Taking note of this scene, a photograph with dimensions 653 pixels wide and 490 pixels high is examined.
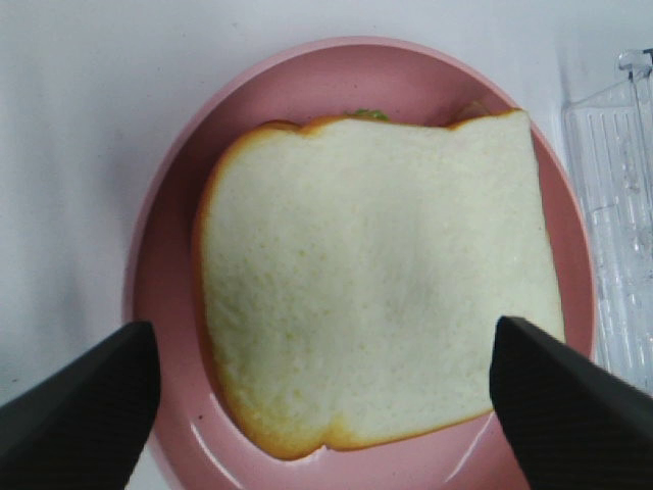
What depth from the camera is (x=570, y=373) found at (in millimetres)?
91

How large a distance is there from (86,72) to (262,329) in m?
0.110

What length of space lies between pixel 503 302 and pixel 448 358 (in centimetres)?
3.2

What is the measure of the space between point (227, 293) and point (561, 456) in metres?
0.106

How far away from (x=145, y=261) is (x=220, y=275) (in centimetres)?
2.5

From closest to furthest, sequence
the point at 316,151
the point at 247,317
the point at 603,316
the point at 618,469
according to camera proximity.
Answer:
the point at 618,469, the point at 247,317, the point at 316,151, the point at 603,316

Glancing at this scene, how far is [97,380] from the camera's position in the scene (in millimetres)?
90

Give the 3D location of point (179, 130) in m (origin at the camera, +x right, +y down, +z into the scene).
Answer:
(-0.056, -0.035, 0.193)

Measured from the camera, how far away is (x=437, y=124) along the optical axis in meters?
0.231

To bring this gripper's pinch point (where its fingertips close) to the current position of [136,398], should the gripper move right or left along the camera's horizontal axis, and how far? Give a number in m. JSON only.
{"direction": "left", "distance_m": 0.039}

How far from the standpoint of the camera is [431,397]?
18.5cm

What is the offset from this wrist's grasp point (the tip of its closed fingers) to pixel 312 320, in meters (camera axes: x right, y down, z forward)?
(-0.004, 0.002, 0.052)

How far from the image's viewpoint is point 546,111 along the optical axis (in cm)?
28.2

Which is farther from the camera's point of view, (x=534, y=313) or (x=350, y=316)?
(x=534, y=313)

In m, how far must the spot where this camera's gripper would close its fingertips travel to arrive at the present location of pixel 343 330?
0.056

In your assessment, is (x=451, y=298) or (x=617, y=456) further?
(x=451, y=298)

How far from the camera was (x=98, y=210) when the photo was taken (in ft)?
0.589

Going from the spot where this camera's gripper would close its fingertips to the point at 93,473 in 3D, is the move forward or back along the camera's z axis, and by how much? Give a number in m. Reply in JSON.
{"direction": "back", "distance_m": 0.032}

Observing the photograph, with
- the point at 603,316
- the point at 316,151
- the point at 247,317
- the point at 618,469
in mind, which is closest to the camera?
the point at 618,469

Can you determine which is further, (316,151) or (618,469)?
(316,151)

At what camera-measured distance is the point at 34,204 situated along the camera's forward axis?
17.1 centimetres

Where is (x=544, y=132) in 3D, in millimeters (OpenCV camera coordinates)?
(122, -50, 281)

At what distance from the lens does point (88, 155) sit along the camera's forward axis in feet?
0.587

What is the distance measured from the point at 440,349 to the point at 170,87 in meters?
0.142

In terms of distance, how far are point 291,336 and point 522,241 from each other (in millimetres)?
101

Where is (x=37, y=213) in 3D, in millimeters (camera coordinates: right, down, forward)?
(-97, -3, 171)

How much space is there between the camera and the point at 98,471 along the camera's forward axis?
0.091 meters
